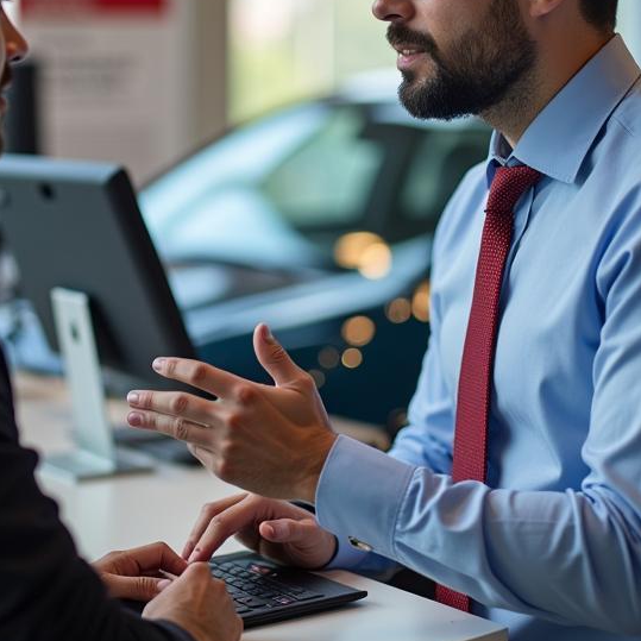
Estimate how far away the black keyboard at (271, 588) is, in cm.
166.4
